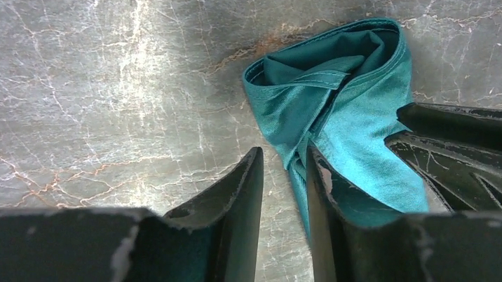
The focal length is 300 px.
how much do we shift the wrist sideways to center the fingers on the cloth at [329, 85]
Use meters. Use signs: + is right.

0.022

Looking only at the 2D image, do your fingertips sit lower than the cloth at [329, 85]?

yes

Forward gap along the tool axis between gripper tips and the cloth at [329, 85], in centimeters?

2.1

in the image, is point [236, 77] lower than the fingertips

no

